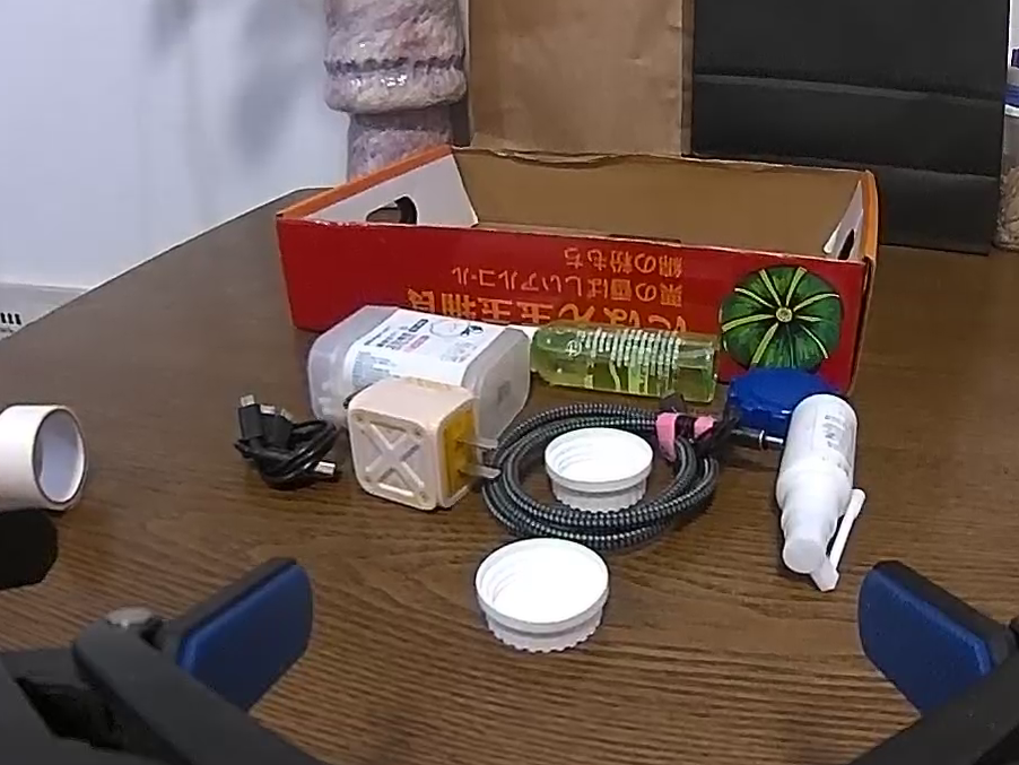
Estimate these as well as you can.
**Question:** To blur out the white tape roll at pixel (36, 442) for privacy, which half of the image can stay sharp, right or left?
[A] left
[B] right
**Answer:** B

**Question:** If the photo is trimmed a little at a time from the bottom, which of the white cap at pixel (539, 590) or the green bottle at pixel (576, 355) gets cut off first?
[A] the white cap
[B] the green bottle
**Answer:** A

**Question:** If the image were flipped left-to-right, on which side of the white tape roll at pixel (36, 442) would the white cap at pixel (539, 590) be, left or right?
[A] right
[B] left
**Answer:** B

